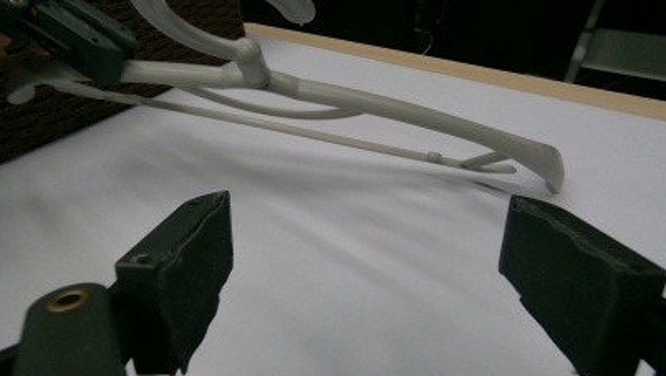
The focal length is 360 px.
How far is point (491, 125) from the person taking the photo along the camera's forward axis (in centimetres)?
34.2

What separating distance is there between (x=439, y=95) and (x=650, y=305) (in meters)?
0.36

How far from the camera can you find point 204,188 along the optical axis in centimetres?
29.9

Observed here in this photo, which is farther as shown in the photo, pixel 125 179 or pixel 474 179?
pixel 125 179

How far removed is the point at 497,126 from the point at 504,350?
219 mm

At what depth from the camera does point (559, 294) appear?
75 mm

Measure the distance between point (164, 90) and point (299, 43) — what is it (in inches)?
8.37

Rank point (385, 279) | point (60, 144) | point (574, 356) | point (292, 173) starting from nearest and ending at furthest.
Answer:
1. point (574, 356)
2. point (385, 279)
3. point (292, 173)
4. point (60, 144)

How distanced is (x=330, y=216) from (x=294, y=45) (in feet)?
1.22

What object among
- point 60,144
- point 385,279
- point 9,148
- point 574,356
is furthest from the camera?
point 60,144

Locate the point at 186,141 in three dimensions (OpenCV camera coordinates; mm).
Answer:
(-146, -46, 357)

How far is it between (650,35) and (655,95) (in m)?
0.33

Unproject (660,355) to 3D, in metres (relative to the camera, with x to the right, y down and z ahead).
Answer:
(0.056, 0.029, 0.062)

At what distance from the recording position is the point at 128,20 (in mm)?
381

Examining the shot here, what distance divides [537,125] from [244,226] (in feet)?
0.92

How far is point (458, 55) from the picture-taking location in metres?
1.65

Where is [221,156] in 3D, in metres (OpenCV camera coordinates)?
(-0.103, -0.029, 0.333)

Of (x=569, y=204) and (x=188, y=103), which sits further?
(x=188, y=103)

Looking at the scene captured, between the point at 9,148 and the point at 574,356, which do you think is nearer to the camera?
the point at 574,356

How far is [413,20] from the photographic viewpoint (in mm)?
1667

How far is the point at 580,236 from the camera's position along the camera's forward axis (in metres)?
0.07

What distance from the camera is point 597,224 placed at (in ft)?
0.79

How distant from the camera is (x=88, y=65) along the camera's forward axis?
181 millimetres
